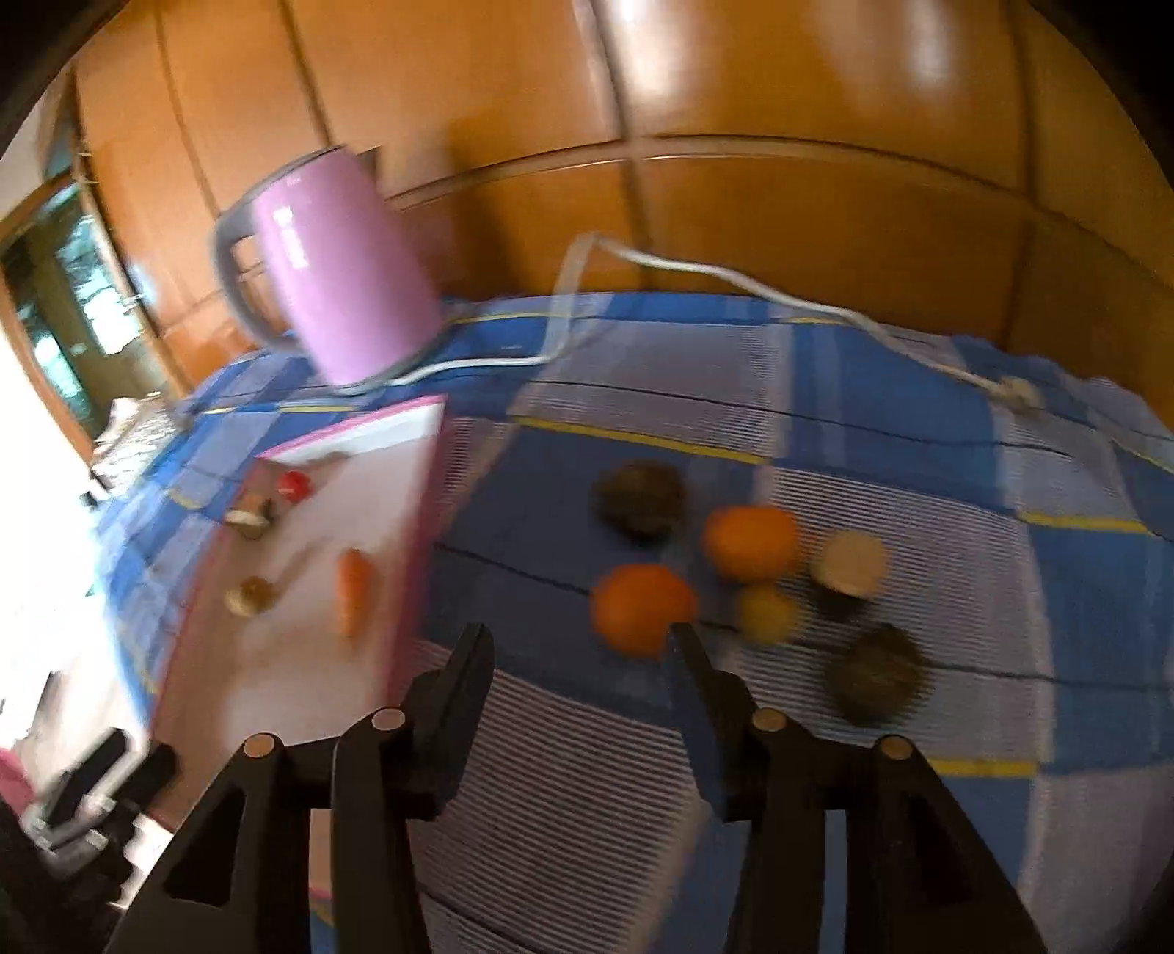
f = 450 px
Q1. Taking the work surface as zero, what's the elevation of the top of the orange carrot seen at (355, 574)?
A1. About 2.1 cm

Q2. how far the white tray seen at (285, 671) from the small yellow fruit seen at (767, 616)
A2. About 24.1 cm

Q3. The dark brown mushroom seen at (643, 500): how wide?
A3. About 4.4 cm

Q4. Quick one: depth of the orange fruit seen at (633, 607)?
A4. About 16.5 cm

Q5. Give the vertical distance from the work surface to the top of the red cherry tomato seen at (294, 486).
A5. About 1.6 cm

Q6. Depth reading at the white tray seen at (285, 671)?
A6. About 19.8 cm

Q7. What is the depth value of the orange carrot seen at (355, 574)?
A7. About 21.4 cm

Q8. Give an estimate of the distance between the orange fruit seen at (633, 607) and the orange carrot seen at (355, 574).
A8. About 14.5 cm

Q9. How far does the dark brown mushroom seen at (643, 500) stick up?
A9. About 2.2 cm

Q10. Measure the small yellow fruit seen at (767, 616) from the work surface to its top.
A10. About 2.0 cm

